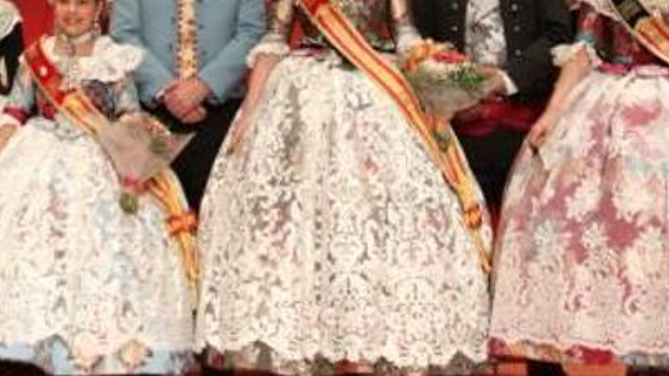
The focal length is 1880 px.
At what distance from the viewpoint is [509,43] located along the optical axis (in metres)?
5.73

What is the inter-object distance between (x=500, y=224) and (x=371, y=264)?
47 centimetres

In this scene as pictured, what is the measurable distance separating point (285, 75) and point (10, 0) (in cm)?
186

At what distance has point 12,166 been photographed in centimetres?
542

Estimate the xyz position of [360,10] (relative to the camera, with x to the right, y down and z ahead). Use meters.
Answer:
(0.07, -0.51, 5.45)

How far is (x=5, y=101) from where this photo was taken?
6018 millimetres

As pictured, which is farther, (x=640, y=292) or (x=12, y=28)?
(x=12, y=28)

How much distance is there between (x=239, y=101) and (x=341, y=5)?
680 millimetres

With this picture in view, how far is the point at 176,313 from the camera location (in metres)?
5.34

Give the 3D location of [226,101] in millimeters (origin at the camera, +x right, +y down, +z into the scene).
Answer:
(-343, -272, 5931)

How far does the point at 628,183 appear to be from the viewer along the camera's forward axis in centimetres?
510

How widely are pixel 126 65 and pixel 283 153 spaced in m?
0.63

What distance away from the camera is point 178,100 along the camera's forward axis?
5719 millimetres

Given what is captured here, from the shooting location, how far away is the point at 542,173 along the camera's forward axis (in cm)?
525

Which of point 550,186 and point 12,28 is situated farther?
point 12,28

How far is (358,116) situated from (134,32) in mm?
1013

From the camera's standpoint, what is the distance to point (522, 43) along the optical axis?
5729 millimetres

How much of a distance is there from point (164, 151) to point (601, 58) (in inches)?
51.0

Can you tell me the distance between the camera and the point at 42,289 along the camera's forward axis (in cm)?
520

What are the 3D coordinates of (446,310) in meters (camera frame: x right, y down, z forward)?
(0.30, 0.33, 5.15)
